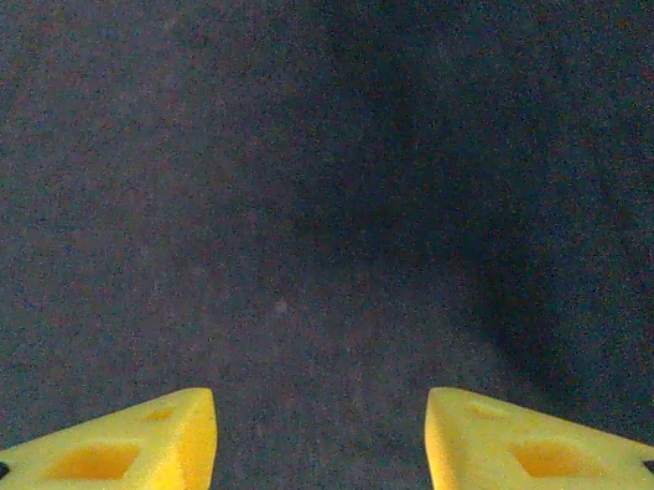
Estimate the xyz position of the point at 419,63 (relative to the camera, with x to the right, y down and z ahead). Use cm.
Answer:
(2.1, -4.1, 10.9)

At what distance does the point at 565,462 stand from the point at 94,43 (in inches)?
5.98

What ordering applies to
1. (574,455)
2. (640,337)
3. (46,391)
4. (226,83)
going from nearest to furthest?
1. (574,455)
2. (640,337)
3. (226,83)
4. (46,391)

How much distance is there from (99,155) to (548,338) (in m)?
0.13

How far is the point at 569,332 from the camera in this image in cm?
10.5

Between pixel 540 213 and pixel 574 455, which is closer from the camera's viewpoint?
pixel 574 455

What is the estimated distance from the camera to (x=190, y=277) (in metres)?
0.14

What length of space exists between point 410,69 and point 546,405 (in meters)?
0.08

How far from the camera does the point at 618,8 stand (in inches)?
3.80

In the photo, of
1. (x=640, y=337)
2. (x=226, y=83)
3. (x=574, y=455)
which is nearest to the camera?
(x=574, y=455)

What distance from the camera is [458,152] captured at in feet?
0.36

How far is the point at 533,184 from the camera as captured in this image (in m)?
0.10

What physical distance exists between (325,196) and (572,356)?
2.59 inches

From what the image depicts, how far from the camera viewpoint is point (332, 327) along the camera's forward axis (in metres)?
0.12

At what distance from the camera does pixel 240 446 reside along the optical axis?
0.14 metres

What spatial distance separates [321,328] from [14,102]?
12.2 cm

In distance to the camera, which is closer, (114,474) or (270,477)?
(114,474)

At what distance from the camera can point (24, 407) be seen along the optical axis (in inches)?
6.31

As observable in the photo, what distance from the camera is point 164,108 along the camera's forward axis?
0.13 meters

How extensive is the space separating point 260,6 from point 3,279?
12.2 centimetres

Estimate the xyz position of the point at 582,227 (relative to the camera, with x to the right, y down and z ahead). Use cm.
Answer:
(5.3, -0.4, 10.2)

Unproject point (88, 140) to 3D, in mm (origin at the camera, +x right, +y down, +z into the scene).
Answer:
(-71, -31, 141)

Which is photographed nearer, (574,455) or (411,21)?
(574,455)
